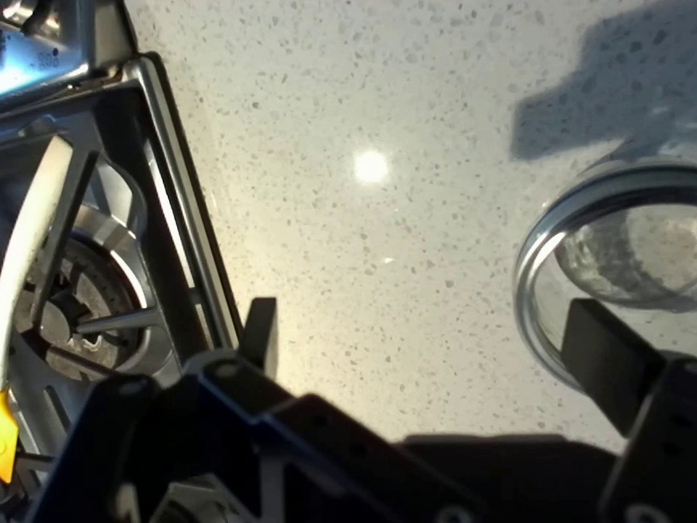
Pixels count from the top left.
In three-dimensional space, how far apart are the dark-barred stove at x=152, y=219 and the surface at x=397, y=473 (cm)?
=> 24.7 cm
Estimate how far from the lens the surface at x=165, y=24 is. Give it in cm.
=> 27.8 cm
Estimate the distance from the camera to the surface at x=555, y=107. Give it in cm.
=> 23.0 cm
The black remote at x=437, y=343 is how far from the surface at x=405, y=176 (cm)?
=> This photo doesn't show any black remote.
